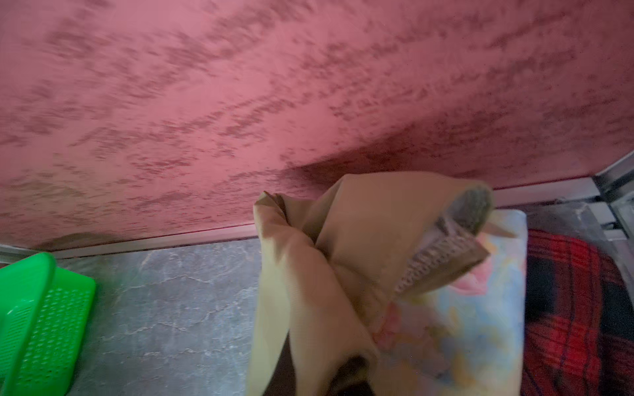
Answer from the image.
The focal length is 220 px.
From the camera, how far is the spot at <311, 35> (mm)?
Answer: 121 millimetres
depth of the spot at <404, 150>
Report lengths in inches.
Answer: 8.4 inches
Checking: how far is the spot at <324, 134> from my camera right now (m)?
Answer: 0.190 metres
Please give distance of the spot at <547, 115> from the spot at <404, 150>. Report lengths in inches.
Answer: 4.2 inches
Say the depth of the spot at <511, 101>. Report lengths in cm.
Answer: 16.3 centimetres
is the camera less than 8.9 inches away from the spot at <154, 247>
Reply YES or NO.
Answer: NO
